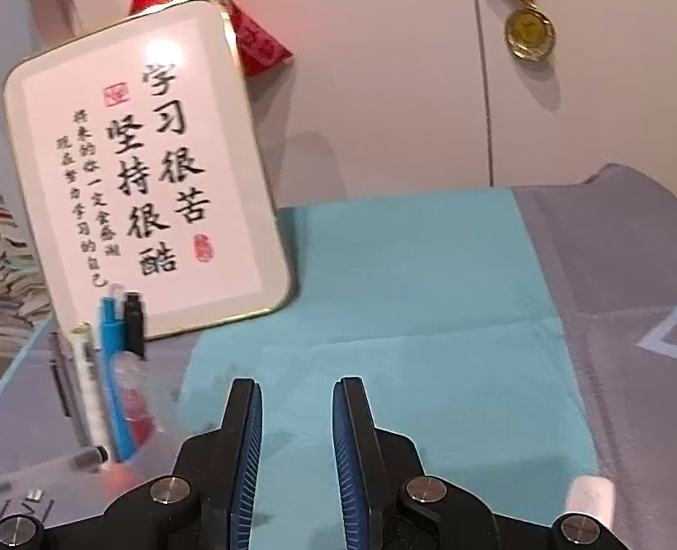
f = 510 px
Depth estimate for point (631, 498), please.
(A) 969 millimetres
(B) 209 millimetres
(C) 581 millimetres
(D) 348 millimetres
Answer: B
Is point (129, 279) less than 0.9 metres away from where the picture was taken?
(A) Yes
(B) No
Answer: A
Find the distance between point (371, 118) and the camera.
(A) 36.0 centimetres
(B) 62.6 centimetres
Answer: B
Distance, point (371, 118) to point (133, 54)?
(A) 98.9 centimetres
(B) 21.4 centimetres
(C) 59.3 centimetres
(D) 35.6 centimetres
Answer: D
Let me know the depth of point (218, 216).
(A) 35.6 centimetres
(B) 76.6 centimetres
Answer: A
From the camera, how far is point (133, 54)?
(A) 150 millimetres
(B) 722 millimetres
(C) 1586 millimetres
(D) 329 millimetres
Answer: D
